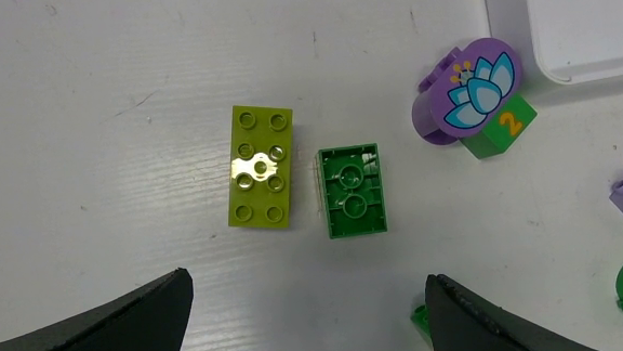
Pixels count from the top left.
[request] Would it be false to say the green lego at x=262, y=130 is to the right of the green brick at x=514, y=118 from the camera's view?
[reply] yes
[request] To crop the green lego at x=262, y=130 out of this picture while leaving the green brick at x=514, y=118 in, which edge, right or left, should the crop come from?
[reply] left
